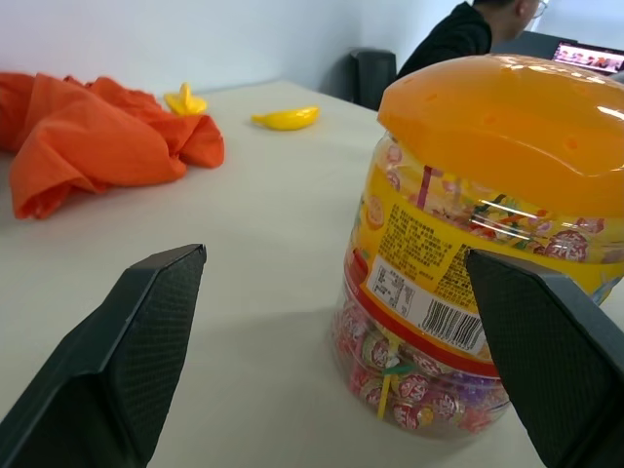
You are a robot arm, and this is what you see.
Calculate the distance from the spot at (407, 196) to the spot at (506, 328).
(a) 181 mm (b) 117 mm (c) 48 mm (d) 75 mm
d

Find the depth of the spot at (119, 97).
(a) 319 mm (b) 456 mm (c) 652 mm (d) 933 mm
b

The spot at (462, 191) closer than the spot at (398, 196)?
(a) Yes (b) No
a

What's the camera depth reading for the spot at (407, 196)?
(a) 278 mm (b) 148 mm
b

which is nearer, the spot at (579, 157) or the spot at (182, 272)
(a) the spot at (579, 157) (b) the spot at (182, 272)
b

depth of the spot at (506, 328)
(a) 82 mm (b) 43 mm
a

